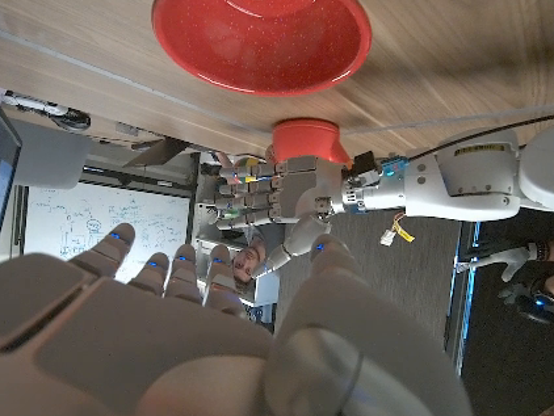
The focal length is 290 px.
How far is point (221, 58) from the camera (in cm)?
28.0
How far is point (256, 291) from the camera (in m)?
2.072
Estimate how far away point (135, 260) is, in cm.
229.4
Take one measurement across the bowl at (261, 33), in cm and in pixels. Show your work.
Actual size ≈ 16.0 cm
Opposite edges: (156, 40), (370, 40)
Size in pixels = 370 − 156 = 214 px
